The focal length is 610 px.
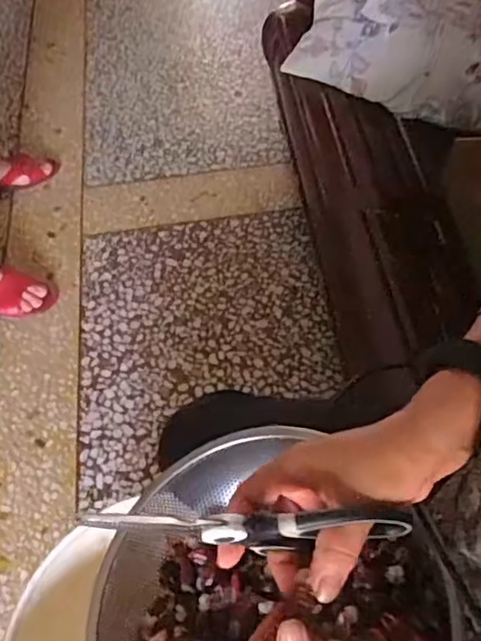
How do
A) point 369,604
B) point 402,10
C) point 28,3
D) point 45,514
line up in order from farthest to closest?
point 28,3 > point 402,10 > point 45,514 > point 369,604

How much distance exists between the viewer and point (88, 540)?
0.66 meters

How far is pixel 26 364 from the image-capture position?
111.8 cm

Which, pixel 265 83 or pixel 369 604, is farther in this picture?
pixel 265 83

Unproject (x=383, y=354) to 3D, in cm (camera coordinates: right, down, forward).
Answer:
(25.1, 5.8, 106.0)

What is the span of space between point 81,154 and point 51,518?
2.846 feet

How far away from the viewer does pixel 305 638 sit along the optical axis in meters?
0.33

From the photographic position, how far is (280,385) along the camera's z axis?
1.08m

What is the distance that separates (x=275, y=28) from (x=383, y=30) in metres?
0.25

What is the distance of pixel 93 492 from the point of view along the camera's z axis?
0.98m

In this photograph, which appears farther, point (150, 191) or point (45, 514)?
point (150, 191)

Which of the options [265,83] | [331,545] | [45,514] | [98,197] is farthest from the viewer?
[265,83]

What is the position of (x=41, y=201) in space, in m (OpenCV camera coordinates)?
(-0.444, -0.268, 1.372)

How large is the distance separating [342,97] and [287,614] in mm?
952

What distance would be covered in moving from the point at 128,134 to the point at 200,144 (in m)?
0.18

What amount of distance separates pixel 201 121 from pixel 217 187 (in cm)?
23.8

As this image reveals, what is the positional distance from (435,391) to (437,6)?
0.95 metres

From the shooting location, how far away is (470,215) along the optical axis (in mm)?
967

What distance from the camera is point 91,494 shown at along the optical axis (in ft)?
3.21

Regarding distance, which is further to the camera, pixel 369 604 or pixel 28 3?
pixel 28 3

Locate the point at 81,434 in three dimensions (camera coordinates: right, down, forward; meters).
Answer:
(-0.267, 0.191, 1.037)

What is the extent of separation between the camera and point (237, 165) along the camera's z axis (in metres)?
1.44

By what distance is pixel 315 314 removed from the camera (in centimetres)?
116.1
